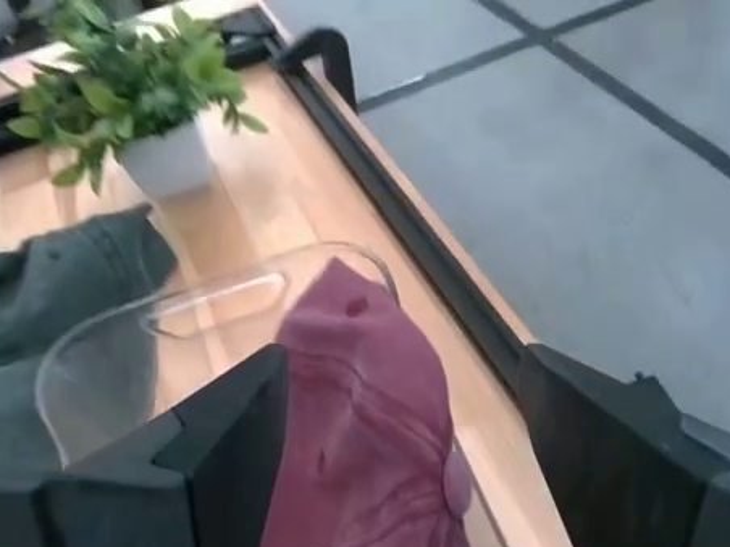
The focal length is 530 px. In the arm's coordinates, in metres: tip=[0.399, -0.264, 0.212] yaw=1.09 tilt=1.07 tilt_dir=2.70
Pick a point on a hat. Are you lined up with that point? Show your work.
Hat: pixel (357, 404)
Going straight down, the gripper lands at: (399, 484)
Error right in the picture ≈ -0.012 m
Error up in the picture ≈ 0.025 m
Picture right, in the arm's axes = (cos(yaw), sin(yaw)) = (cos(1.09), sin(1.09)) = (0.462, 0.887)
Picture up, in the arm's axes = (-sin(yaw), cos(yaw)) = (-0.887, 0.462)
Move = error right * picture right + error up * picture up = -0.012 * (0.462, 0.887) + 0.025 * (-0.887, 0.462) = (-0.028, 0.001) m
Target = tip + move = (0.399, -0.264) + (-0.028, 0.001) = (0.371, -0.263) m
Length of the move = sqrt((-0.028)^2 + 0.001^2) = 0.028 m
Lined up (within 0.02 m)? 0.028 >= 0.02, so no
